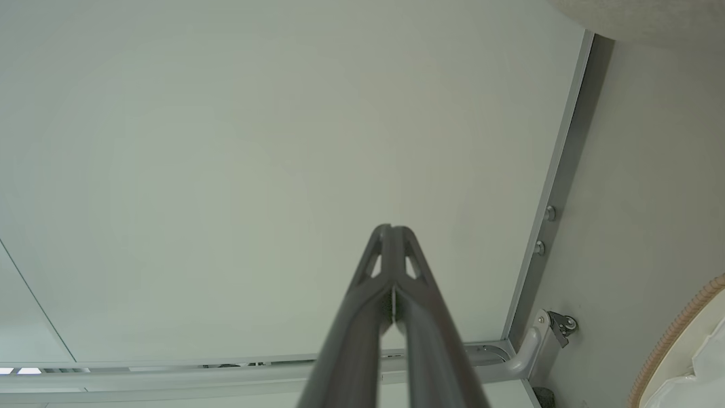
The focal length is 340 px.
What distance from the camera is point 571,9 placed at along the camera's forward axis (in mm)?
275

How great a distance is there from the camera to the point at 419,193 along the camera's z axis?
0.688 metres

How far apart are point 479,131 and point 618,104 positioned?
0.249 meters

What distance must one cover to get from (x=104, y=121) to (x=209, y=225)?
0.837 ft

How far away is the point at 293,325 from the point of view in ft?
2.777

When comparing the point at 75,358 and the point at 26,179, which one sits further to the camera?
the point at 75,358

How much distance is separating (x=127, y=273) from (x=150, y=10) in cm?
54.4

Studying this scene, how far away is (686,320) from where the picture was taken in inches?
12.42

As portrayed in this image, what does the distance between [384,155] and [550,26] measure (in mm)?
363

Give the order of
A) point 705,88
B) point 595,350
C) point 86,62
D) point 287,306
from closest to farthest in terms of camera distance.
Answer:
point 705,88 → point 86,62 → point 595,350 → point 287,306

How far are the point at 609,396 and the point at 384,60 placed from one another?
755 mm

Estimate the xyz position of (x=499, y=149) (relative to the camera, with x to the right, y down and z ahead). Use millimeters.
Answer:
(273, -108, 647)

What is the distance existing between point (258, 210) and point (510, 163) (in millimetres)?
522

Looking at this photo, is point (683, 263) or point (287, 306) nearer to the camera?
point (683, 263)

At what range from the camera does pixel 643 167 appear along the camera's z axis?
1.701 feet

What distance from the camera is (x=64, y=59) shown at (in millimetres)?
551

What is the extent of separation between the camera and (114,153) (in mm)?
626

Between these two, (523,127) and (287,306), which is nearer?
(523,127)

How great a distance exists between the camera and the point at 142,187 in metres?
0.657

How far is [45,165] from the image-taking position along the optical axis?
0.630 metres

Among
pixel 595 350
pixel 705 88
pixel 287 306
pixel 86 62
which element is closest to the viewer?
pixel 705 88

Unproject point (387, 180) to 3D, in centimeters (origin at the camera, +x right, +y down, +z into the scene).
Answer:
(5.3, -4.8, 67.4)

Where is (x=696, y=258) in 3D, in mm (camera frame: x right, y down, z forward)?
(474, 77, 430)
